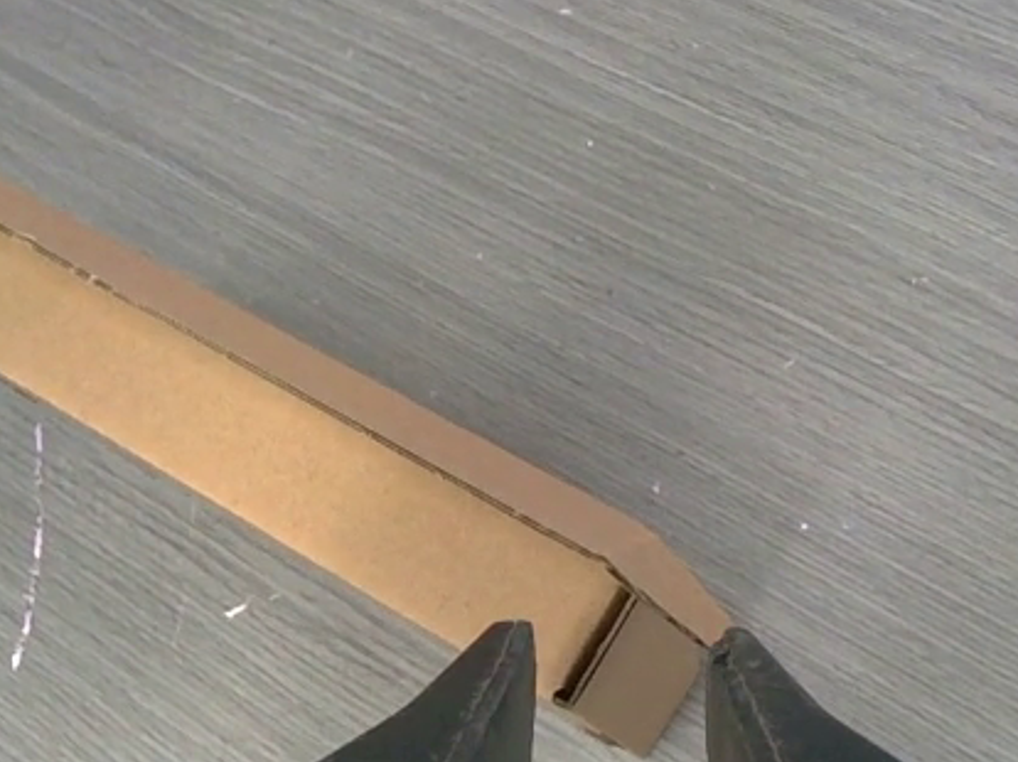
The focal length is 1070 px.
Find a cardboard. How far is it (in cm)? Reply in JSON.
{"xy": [367, 483], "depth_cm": 18.2}
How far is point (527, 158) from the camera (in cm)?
35.3
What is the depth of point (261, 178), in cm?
36.3
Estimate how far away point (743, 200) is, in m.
0.340
